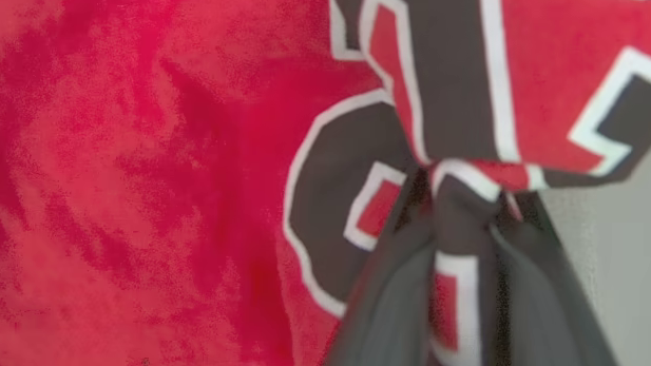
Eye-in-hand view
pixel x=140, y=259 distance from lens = 15 cm
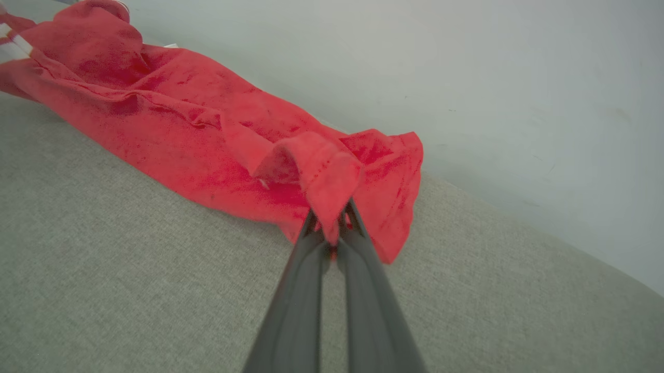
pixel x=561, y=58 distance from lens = 27 cm
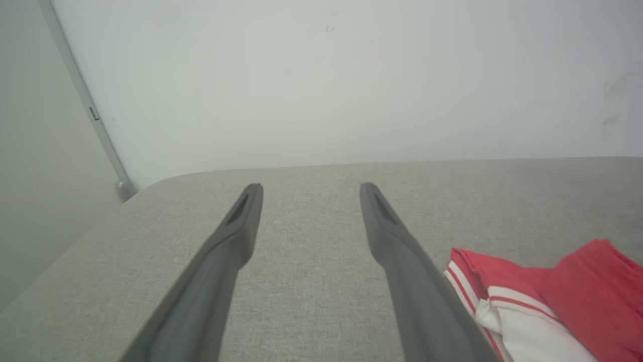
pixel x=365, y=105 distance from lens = 64 cm
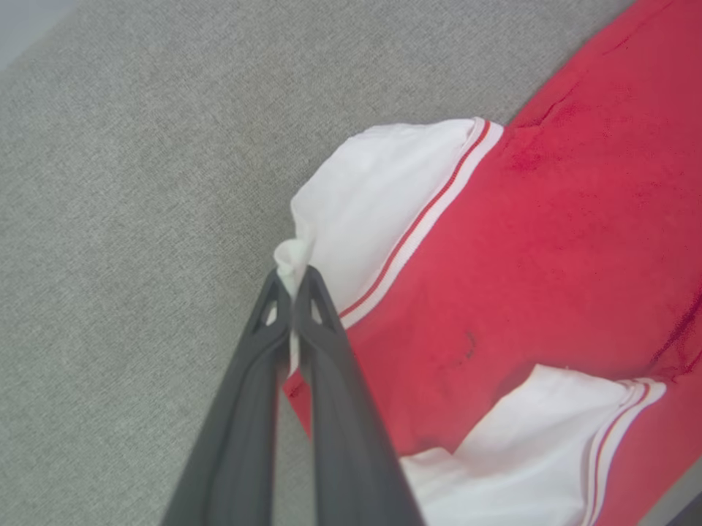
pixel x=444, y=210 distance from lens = 21 cm
